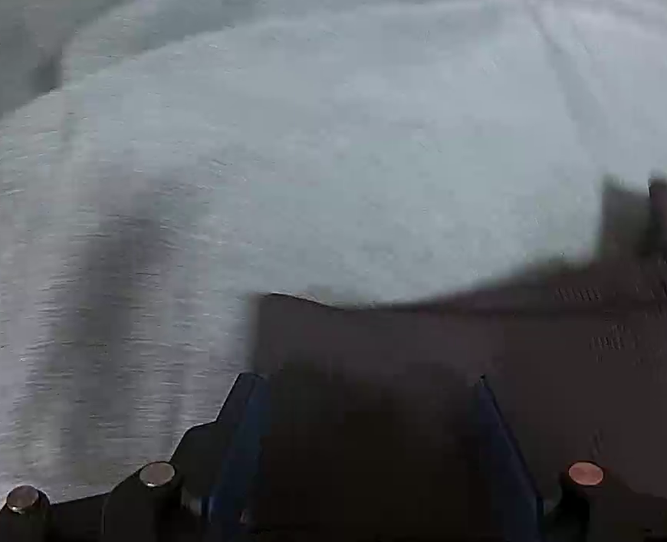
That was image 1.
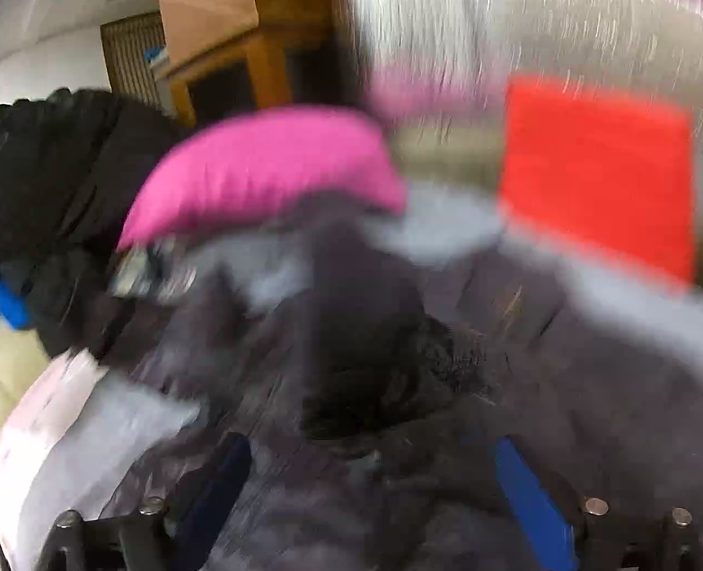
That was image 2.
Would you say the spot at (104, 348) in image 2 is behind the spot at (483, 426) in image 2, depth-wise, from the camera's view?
yep
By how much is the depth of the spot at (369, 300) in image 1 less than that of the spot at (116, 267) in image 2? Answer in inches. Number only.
13.7
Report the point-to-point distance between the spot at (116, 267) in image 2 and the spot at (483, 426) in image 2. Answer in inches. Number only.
24.7
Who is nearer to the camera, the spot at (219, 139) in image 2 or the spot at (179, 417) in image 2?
spot at (179, 417) in image 2
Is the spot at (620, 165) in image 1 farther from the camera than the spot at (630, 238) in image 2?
nope
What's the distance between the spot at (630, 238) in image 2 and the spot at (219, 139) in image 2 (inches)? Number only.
24.6
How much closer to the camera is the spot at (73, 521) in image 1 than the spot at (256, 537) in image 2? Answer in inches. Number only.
4.3
